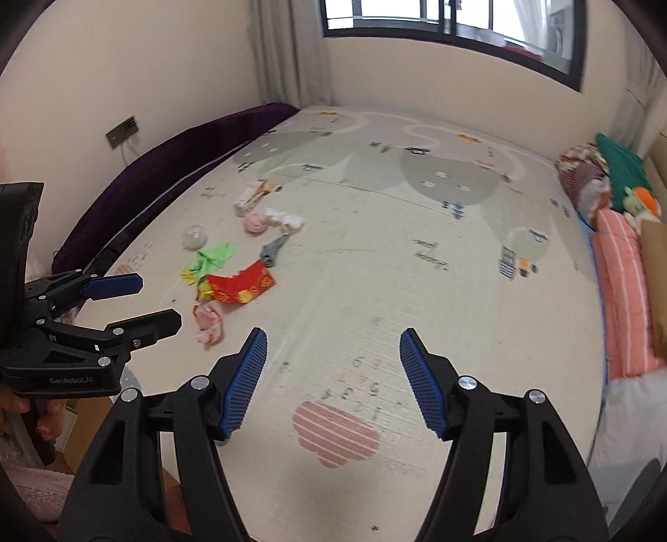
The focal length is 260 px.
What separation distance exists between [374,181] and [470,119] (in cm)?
87.2

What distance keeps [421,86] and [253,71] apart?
1058mm

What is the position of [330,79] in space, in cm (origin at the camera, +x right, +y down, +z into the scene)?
(-1.9, -118.8, 130.2)

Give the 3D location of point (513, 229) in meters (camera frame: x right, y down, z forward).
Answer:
(0.546, -0.119, 0.634)

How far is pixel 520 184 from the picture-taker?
0.79 metres

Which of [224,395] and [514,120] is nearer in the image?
[224,395]

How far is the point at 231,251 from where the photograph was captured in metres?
0.67

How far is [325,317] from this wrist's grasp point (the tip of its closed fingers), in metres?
0.40

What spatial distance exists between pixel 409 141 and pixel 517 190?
509 millimetres

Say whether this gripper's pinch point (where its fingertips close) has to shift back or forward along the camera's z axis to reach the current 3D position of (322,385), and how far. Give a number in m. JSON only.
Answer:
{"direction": "forward", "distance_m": 0.311}

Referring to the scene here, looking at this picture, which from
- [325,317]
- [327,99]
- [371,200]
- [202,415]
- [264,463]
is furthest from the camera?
[327,99]

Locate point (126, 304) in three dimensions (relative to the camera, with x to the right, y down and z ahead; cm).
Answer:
(-61.7, 10.8, 57.7)

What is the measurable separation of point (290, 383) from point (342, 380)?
3.90 inches

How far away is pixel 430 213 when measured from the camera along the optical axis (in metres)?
0.69

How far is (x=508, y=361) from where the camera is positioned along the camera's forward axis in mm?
419

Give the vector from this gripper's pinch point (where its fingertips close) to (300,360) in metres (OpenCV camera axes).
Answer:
(-0.065, 0.141, 0.343)

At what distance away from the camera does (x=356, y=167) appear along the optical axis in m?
0.87

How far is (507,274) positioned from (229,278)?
0.69 m

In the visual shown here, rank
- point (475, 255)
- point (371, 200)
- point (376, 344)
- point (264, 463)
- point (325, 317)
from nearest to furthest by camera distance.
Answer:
1. point (264, 463)
2. point (376, 344)
3. point (325, 317)
4. point (475, 255)
5. point (371, 200)

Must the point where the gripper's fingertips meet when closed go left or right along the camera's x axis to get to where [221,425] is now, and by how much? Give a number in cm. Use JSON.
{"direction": "left", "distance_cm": 3.6}

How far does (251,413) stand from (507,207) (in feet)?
3.01

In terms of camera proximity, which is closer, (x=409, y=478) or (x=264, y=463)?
(x=409, y=478)

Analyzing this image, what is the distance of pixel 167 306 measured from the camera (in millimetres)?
565

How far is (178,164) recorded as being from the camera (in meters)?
0.90

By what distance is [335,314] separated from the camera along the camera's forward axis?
528 millimetres

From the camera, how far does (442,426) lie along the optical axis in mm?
66

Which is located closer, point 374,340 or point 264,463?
point 264,463
